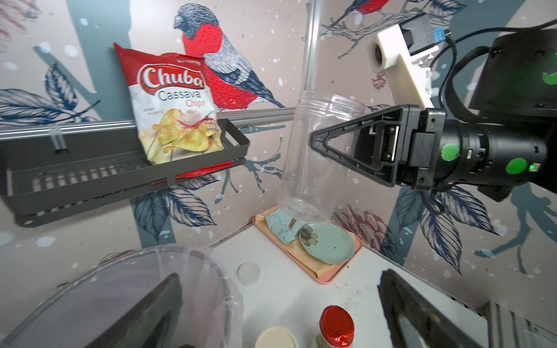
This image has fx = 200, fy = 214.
### How far does the jar at (313,181) lie from the point of view of this shot?
The camera is 8.1 inches from the jar at (313,181).

### How far is the jar at (313,181) displaced sideways from the gripper fingers?
Approximately 1.5 inches to the right.

